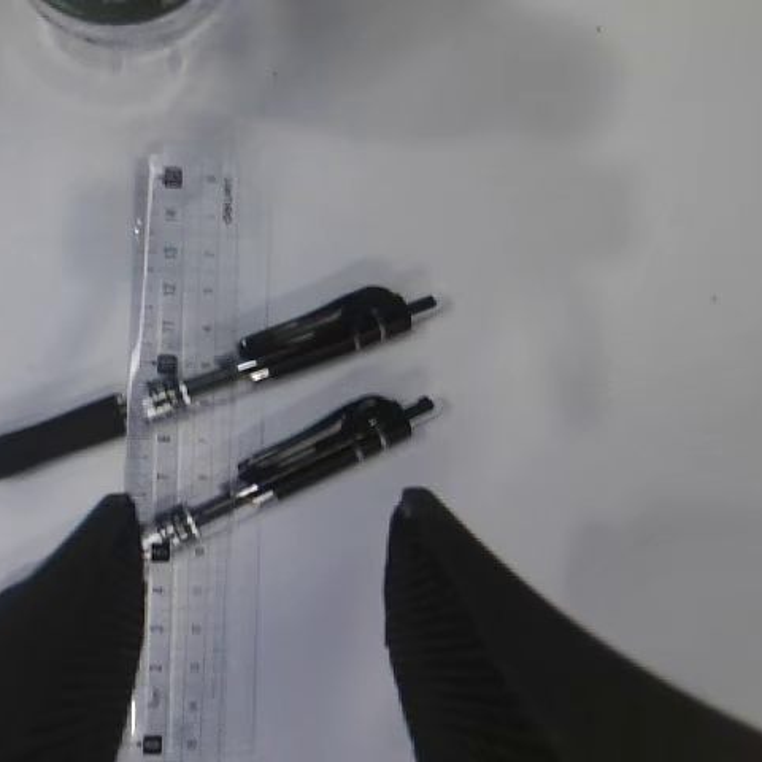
Robot, how far forward along the tool axis is the pen seen at (369,316) from your fingertips? [inches] Answer in JSON. Answer: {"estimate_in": 4.1}
Please report the distance between the fingertips and the ruler. [inches] Answer in JSON. Answer: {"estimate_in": 4.5}
L/R offset to the pen seen at (369,316) from the tips? [inches] Answer in JSON. Count right as positive. Answer: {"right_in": 1.3}
